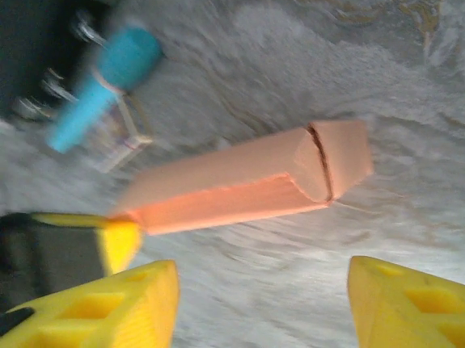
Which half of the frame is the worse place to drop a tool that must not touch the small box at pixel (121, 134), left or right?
left
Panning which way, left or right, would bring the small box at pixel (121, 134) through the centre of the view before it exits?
left
